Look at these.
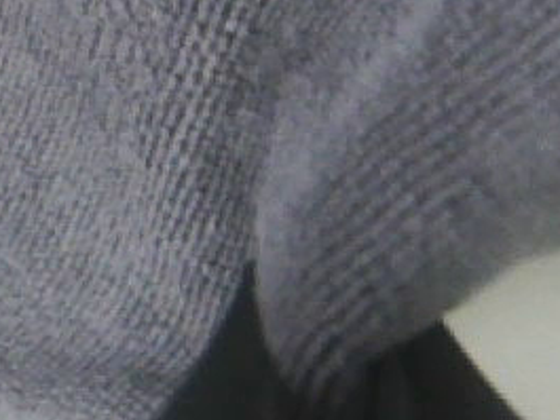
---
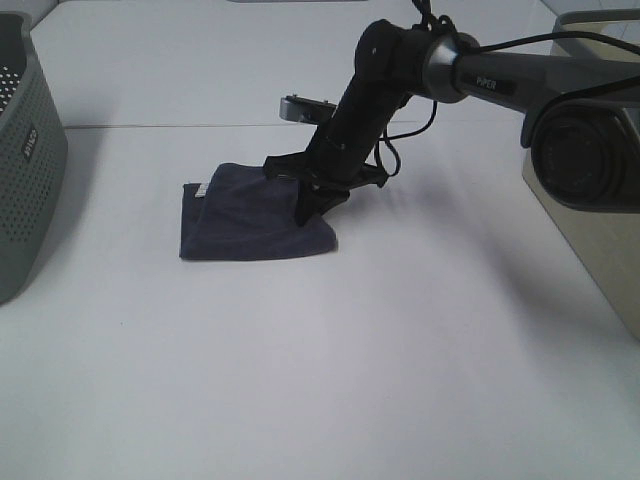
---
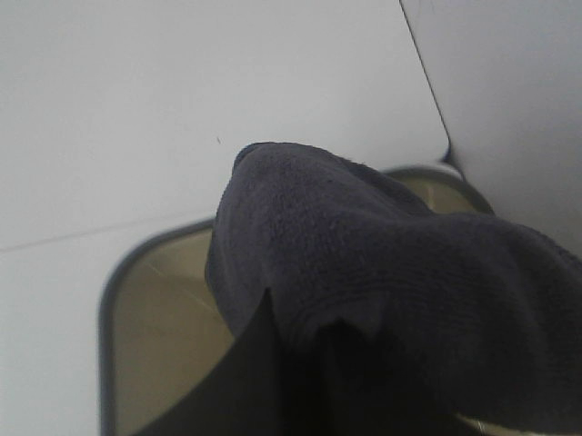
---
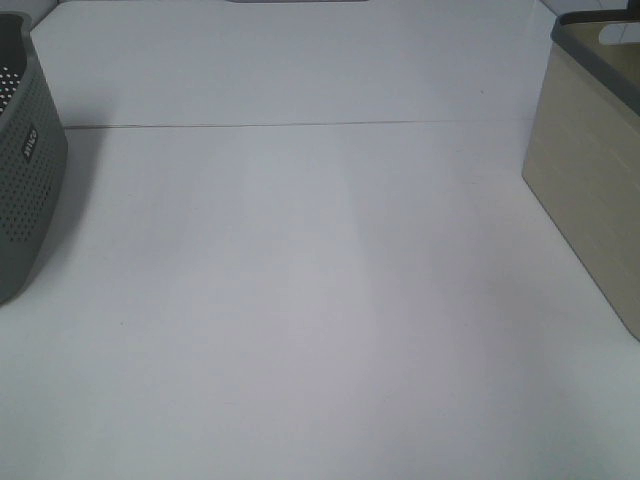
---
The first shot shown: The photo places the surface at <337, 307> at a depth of 100 mm.
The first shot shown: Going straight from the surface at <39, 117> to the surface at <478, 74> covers 55 mm.
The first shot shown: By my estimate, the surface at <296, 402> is 97 mm from the camera.
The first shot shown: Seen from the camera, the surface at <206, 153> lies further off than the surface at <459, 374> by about 25 mm.
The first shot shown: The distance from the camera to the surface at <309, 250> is 103 mm.
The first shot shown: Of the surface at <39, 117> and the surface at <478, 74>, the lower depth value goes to the surface at <478, 74>.
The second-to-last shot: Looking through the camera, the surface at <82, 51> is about 659 mm away.
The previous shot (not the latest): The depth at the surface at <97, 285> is 528 mm.
